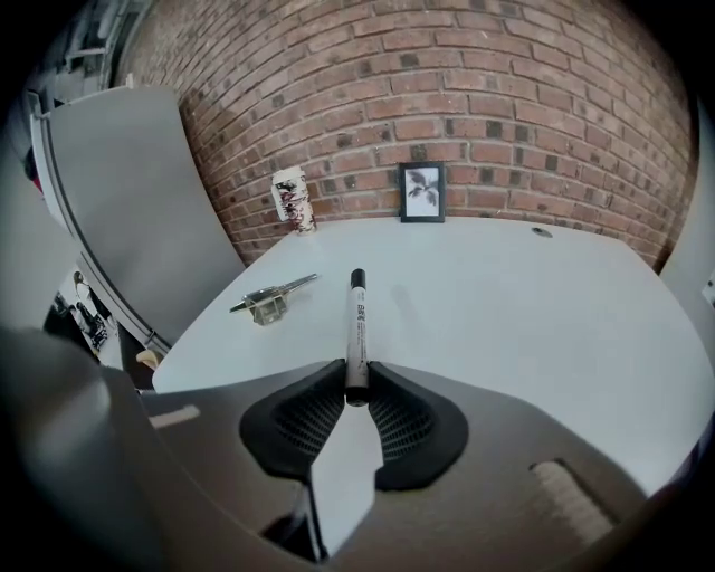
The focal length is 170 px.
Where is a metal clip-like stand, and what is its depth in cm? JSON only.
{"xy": [273, 298], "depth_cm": 23.4}
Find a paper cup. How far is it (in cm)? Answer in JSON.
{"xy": [292, 199], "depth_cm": 39.2}
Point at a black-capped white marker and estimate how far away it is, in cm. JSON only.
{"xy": [355, 325], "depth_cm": 12.7}
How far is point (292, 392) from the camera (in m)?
0.065
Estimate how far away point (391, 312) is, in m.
0.206
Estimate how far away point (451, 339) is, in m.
0.162
